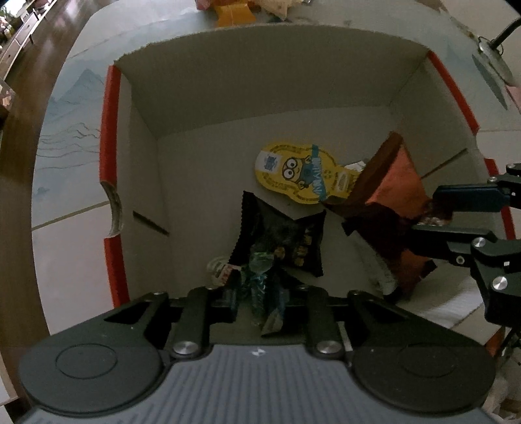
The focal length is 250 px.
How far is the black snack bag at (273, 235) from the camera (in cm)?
18.8
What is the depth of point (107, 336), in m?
0.057
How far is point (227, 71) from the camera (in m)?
0.163
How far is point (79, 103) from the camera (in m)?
0.228
